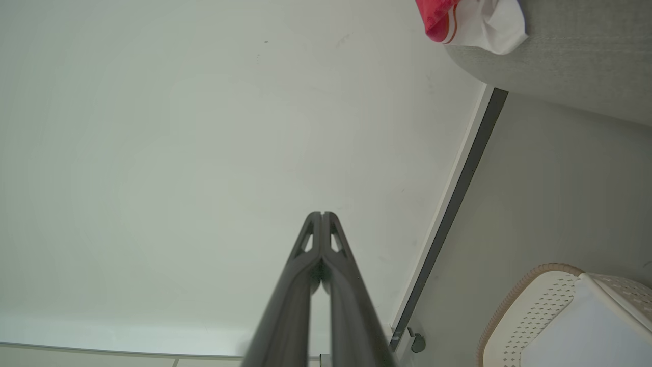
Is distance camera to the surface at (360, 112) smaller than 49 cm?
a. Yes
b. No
b
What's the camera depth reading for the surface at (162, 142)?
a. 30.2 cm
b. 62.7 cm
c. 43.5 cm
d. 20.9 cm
b
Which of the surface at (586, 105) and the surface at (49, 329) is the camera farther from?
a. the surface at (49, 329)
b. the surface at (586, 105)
a
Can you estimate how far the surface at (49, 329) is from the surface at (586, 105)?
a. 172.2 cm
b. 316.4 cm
a
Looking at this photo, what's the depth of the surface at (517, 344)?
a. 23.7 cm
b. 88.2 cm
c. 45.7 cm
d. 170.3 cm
c
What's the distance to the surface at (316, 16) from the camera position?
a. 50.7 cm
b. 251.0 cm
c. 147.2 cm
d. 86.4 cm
a
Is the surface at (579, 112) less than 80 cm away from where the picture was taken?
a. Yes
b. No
a
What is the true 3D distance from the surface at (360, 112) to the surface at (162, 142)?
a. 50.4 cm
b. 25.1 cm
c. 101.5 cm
a
